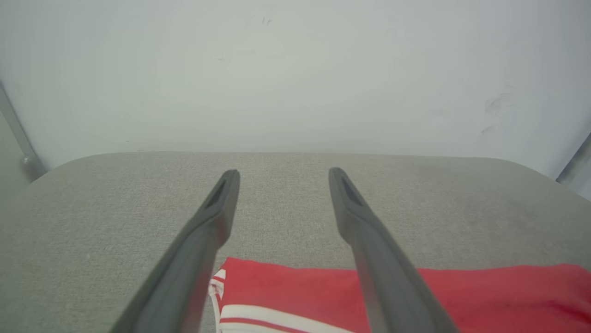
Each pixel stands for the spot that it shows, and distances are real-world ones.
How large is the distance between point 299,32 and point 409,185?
0.426 metres

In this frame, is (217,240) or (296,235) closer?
(217,240)

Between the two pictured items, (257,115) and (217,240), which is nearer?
(217,240)

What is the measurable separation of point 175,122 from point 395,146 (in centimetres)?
67.8

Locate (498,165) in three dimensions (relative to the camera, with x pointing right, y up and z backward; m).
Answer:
(0.497, -0.022, -0.534)

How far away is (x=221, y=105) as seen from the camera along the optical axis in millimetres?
616

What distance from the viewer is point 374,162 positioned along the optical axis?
0.482 meters

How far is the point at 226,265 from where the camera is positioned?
0.768ft

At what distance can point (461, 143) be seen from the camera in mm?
771

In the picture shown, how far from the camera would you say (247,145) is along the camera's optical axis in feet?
2.246

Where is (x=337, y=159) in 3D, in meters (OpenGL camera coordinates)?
(0.091, -0.004, -0.481)

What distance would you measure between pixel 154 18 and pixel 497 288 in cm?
75.1

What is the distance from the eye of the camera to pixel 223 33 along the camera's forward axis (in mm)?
530

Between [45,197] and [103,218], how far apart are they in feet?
0.421

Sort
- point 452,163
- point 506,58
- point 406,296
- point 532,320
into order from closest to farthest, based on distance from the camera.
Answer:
point 406,296 → point 532,320 → point 452,163 → point 506,58

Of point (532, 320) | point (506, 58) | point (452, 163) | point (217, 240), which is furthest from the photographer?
point (506, 58)

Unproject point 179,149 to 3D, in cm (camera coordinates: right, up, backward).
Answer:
(-34.0, 2.2, -66.7)

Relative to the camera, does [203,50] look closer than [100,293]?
No

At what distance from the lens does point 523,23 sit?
1.938ft

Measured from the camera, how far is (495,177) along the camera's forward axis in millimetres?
469

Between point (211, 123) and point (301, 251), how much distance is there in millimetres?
491

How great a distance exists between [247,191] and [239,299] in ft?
0.563

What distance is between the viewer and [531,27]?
59.8 centimetres
